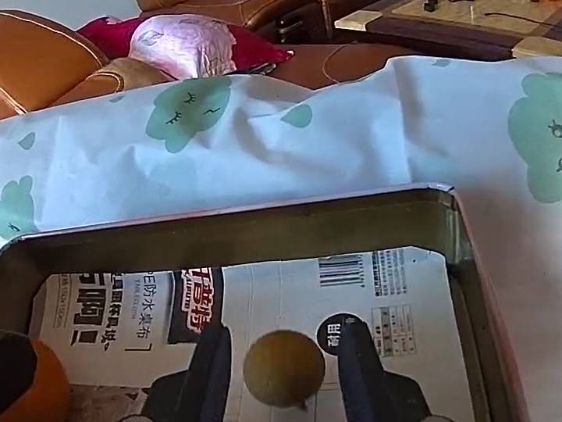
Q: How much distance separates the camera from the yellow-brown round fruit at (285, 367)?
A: 14.5 cm or so.
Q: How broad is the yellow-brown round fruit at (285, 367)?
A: Something like 2.7 cm.
